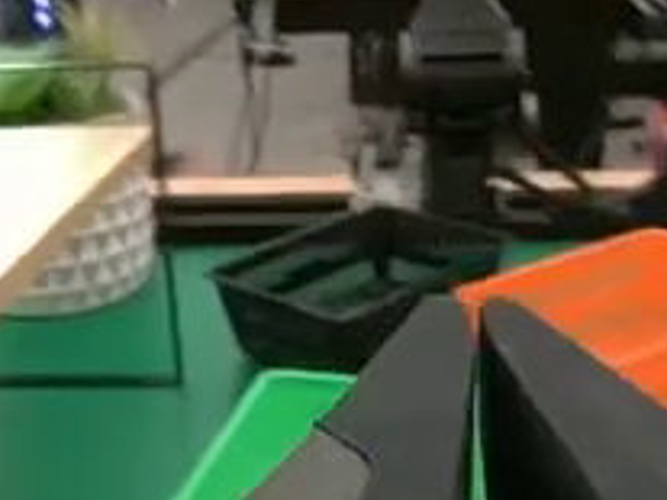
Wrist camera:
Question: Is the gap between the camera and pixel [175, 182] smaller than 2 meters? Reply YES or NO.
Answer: YES

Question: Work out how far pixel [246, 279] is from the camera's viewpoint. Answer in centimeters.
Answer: 62.2 centimeters

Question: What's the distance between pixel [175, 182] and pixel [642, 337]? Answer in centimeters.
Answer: 47.4 centimeters

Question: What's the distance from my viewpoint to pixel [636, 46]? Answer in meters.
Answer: 1.132 meters

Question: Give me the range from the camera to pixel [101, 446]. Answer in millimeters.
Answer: 536 millimeters

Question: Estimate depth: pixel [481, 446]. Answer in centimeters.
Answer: 9.6 centimeters

